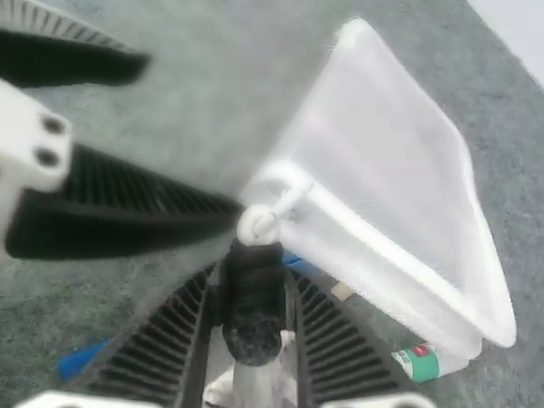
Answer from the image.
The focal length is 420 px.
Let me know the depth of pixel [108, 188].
10.5 cm

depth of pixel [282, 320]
12.5 cm

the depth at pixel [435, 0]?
44.0 cm

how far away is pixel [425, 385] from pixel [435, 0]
38.6 cm

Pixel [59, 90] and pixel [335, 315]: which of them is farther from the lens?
pixel [59, 90]

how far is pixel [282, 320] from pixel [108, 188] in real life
6.2 cm

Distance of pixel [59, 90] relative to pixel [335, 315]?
25.4 cm

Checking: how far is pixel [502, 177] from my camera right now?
35.2 cm

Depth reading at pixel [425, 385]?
24.4 cm

